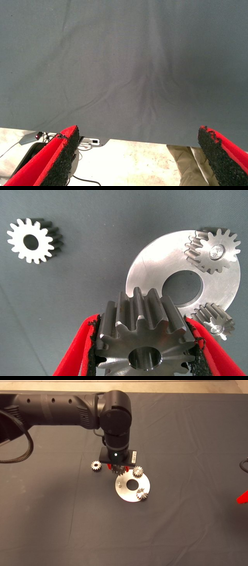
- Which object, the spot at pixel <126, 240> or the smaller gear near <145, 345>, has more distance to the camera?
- the spot at pixel <126, 240>
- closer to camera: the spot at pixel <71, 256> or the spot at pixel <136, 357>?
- the spot at pixel <136, 357>
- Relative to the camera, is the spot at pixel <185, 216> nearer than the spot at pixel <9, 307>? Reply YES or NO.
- YES
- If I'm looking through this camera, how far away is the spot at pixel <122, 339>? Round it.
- around 7 cm
